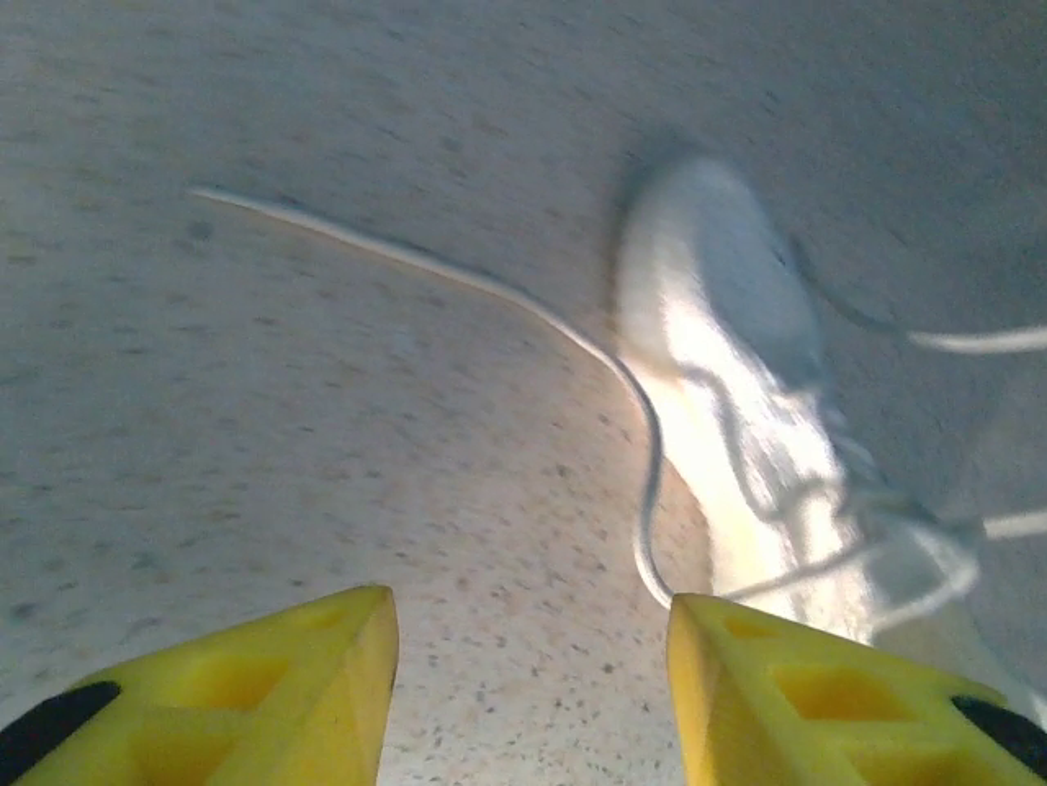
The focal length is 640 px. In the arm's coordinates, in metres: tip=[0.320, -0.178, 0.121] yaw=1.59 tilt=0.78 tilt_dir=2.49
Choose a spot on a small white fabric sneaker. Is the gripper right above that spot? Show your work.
Small white fabric sneaker: at (820, 544)
Going straight down, the gripper lands at: (337, 542)
Error right in the picture ≈ 0.142 m
Error up in the picture ≈ -0.003 m
Picture right, in the arm's axes = (cos(yaw), sin(yaw)) = (cos(1.59), sin(1.59)) = (-0.019, 1.000)
Picture up, in the arm's axes = (-sin(yaw), cos(yaw)) = (-1.000, -0.019)
Move = error right × picture right + error up × picture up = 0.142 × (-0.019, 1.000) + (-0.003) × (-1.000, -0.019) = (0.000, 0.142) m
Target = tip + move = (0.320, -0.178) + (0.000, 0.142) = (0.320, -0.036) m
Length of the move = √(0.000² + 0.142²) = 0.142 m
Lined up (within 0.02 m)? 0.142 ≥ 0.02, so no
